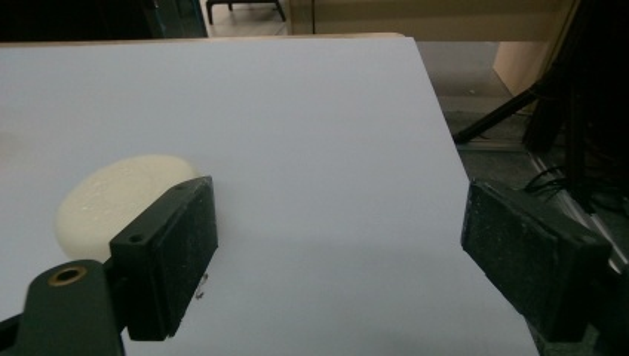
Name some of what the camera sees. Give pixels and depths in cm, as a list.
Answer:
- cream puck (112,196): 14.5 cm

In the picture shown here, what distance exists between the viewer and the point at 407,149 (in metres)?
0.208

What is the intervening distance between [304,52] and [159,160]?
25.7 cm

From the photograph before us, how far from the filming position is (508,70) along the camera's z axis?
1218 millimetres

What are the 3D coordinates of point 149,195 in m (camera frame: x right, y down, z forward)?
(-0.074, 0.008, 0.145)

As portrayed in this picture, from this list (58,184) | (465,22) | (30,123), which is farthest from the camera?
(465,22)

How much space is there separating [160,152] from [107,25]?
1.397 m

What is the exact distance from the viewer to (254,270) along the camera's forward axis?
14.7cm

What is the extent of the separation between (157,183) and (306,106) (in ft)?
0.486

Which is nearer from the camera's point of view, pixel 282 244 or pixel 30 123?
pixel 282 244

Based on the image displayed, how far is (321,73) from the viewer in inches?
12.60

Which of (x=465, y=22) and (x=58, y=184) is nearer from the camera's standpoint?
(x=58, y=184)

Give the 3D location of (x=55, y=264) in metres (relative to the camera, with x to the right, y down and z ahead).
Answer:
(-0.129, 0.044, 0.160)

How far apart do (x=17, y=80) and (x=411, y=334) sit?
20.11 inches

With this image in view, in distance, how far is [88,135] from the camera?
0.264m

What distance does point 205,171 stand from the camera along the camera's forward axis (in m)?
0.210

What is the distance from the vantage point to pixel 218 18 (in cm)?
214.8

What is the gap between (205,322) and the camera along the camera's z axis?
5.10 inches
